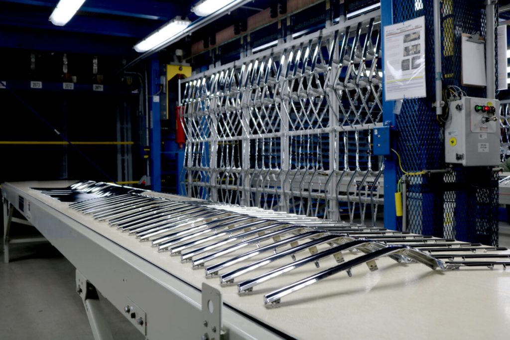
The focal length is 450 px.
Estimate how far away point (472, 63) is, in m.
3.119
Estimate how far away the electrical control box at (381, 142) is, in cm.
315.4
